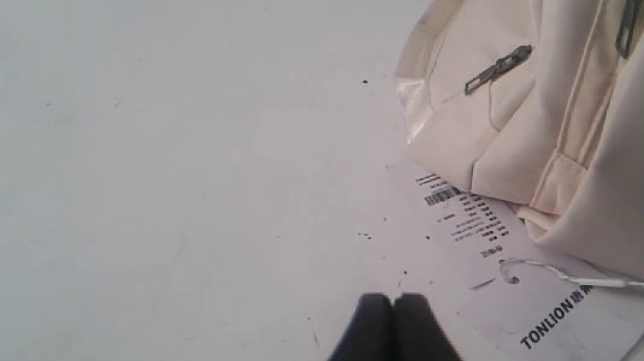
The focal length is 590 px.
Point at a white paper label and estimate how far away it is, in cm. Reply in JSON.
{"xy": [568, 331], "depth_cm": 25.3}
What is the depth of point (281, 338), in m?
0.26
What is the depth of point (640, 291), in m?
0.27
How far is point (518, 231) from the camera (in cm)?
30.2
